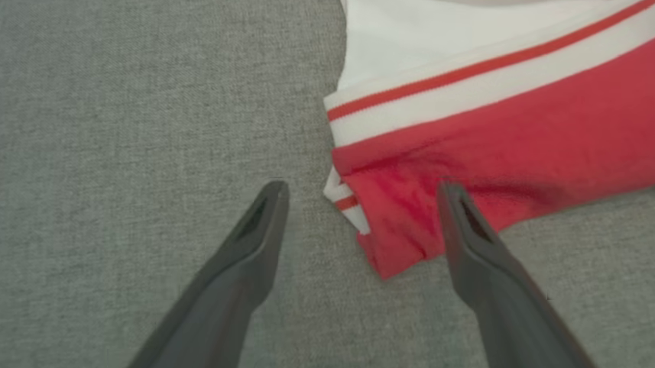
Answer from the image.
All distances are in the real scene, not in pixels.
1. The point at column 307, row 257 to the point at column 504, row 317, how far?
About 6.7 centimeters.
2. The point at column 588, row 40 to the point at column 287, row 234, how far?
About 12.6 centimeters.
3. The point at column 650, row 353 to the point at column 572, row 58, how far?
About 10.0 centimeters.
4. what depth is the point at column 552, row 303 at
About 11.5 centimeters.
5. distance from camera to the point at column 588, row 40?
About 12.4 centimeters.
